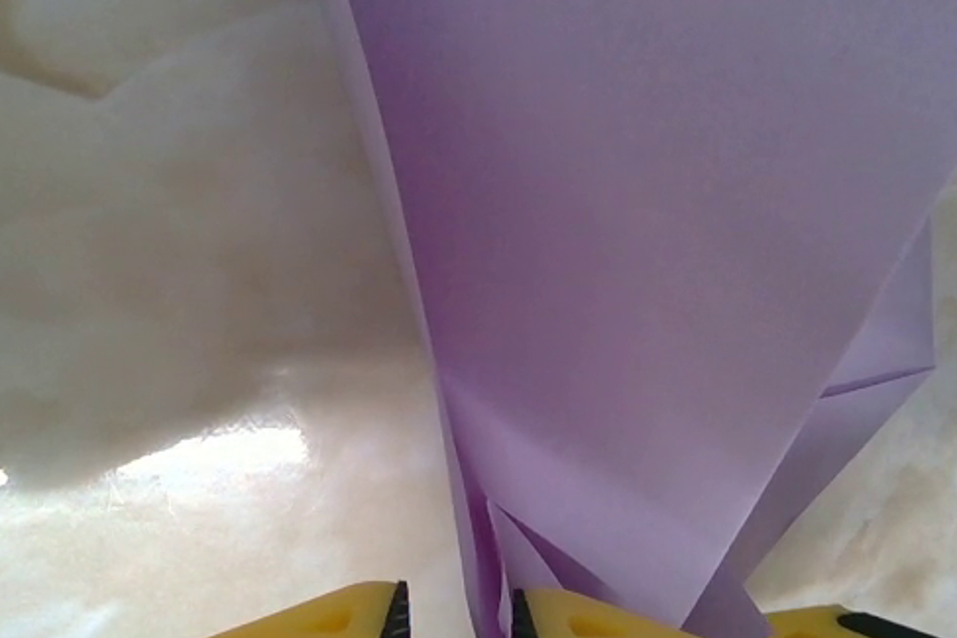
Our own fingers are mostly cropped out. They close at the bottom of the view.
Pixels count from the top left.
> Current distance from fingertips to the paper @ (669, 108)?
82 millimeters.
